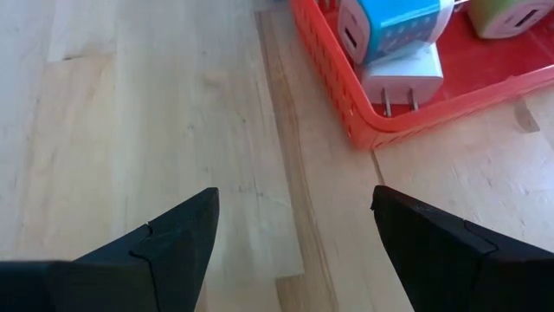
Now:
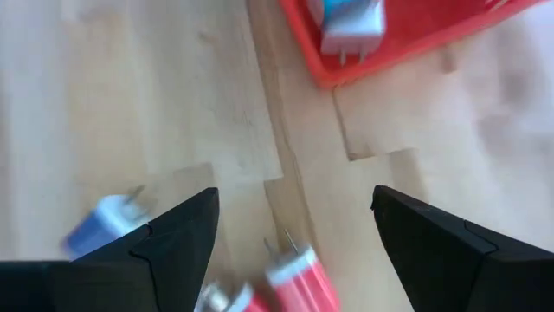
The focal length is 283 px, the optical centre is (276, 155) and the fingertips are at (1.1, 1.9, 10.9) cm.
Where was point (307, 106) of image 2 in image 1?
[339, 171]
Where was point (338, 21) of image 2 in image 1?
[382, 60]
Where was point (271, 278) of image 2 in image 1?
out of view
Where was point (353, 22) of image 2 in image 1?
[403, 59]
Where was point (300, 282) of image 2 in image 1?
out of view
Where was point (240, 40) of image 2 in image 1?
[252, 86]
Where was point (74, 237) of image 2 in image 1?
out of view
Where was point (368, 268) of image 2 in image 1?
out of view
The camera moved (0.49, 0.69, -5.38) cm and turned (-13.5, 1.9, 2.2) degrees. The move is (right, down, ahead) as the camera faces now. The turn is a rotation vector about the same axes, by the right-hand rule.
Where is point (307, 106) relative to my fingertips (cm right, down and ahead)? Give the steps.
Same point in image 1: (339, 171)
Lens distortion: small
Without the rotation = (339, 171) rotated by (13.5, -1.9, -2.2) degrees = (329, 102)
Disparity in x = 329 - 307 = 22 px
Pixels from centre = 329 - 276 = 53 px
Depth = (focal length * move right - pixels from centre * move ahead) / disparity = (283 * 0.49 - 53 * (-5.38)) / 22 = (138.67 - (-285.14)) / 22 = 423.81 / 22 = 19.3 cm
Right of the camera = (x - centre x) * depth / focal length = (307 - 276) * 19.3 / 283 = 2.1 cm
Down from the camera = (y - centre y) * depth / focal length = (106 - 155) * 19.3 / 283 = -3.3 cm
Offset = (right, down, depth) - fingertips = (2.1, -3.3, 19.3) - (1.1, 1.9, 10.9) = (1.0, -5.2, 8.4) cm
Between the fingers? no
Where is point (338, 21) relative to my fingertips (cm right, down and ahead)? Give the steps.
Same point in image 1: (382, 60)
Lens distortion: small
Without the rotation = (382, 60) rotated by (13.5, -1.9, -2.2) degrees = (378, -25)
Disparity in y = -25 - 21 = -46 px
Pixels from centre = -25 - 155 = -180 px
Depth = (focal length * move down - pixels from centre * move ahead) / disparity = (283 * 0.69 - (-180) * (-5.38)) / (-46) = (195.27 - 968.4) / (-46) = -773.13 / (-46) = 16.8 cm
Right of the camera = (x - centre x) * depth / focal length = (338 - 276) * 16.8 / 283 = 3.7 cm
Down from the camera = (y - centre y) * depth / focal length = (21 - 155) * 16.8 / 283 = -8.0 cm
Offset = (right, down, depth) - fingertips = (3.7, -8.0, 16.8) - (1.1, 1.9, 10.9) = (2.6, -9.9, 5.9) cm
Between the fingers? no
